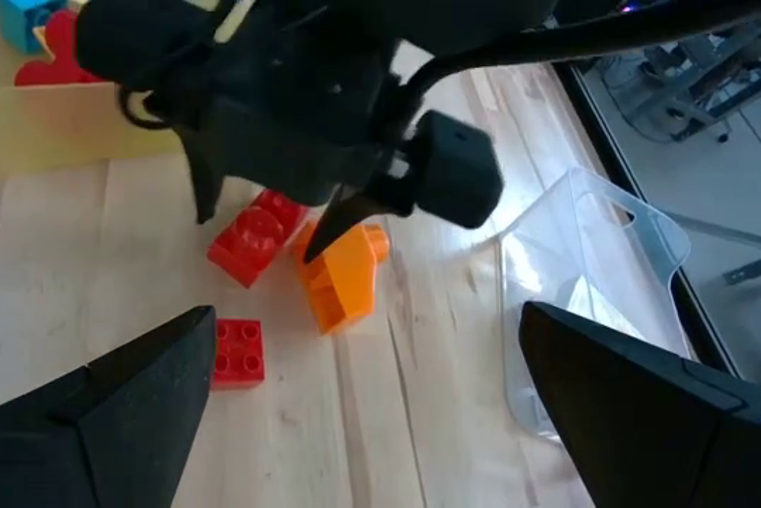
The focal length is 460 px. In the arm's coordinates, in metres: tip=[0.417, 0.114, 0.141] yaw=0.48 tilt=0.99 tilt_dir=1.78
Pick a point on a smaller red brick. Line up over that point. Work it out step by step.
Smaller red brick: pixel (237, 350)
Spot straight below the gripper: (242, 445)
Offset right in the picture: about -0.011 m
Offset up in the picture: about 0.040 m
Picture right, in the arm's axes = (cos(yaw), sin(yaw)) = (cos(0.48), sin(0.48)) = (0.887, 0.462)
Picture up, in the arm's axes = (-sin(yaw), cos(yaw)) = (-0.462, 0.887)
Move = offset right * picture right + offset up * picture up = -0.011 * (0.887, 0.462) + 0.040 * (-0.462, 0.887) = (-0.028, 0.030) m
Goal = tip + move = (0.417, 0.114) + (-0.028, 0.030) = (0.389, 0.144) m
Distance to move = sqrt((-0.028)^2 + 0.030^2) = 0.041 m
Already lined up (within 0.02 m)? 0.041 >= 0.02, so no
